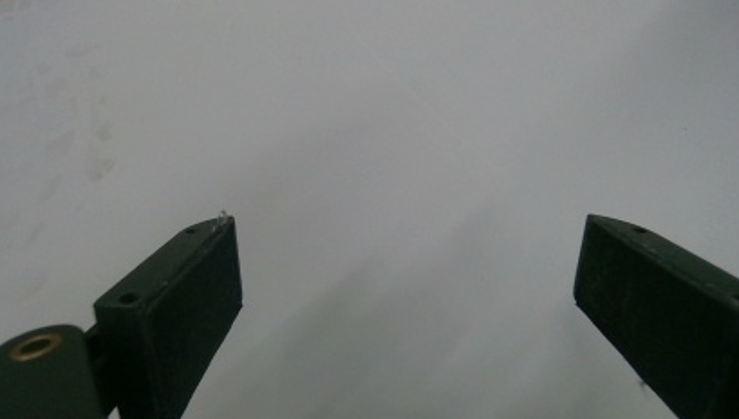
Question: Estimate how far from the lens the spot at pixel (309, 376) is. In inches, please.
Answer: 5 inches

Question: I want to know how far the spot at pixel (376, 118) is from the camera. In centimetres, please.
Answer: 18 centimetres

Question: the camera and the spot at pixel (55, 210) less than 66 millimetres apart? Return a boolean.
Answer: False

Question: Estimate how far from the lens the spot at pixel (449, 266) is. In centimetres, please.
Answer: 14 centimetres

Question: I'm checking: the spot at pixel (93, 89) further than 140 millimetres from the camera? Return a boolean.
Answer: True

